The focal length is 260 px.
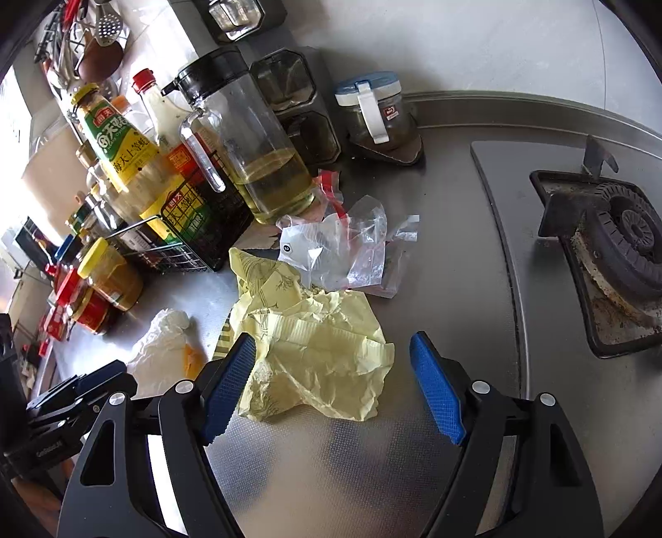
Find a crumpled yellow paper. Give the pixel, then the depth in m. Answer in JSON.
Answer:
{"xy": [315, 352], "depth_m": 0.113}

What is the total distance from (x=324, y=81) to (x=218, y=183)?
0.211 metres

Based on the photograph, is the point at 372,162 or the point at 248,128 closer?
the point at 248,128

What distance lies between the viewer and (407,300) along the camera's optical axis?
17.2 cm

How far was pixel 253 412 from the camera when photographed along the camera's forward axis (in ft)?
0.447

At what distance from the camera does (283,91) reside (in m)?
0.256

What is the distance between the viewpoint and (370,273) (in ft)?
0.523

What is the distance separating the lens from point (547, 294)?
12.3cm

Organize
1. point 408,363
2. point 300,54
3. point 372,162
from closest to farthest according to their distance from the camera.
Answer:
point 408,363
point 300,54
point 372,162

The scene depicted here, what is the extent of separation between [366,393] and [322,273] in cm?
8.8

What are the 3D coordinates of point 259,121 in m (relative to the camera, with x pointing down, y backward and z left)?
(-0.136, -0.194, 0.064)

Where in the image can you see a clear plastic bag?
(344, 253)

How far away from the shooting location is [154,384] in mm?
154

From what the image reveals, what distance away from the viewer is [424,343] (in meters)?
0.099

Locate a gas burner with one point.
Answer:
(621,248)

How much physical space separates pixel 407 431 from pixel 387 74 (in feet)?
1.139

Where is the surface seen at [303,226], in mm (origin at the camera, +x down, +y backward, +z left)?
(-31, -171, 18)

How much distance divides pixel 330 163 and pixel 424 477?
1.171ft

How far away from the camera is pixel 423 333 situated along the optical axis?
0.350 ft

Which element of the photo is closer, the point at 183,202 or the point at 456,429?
the point at 456,429
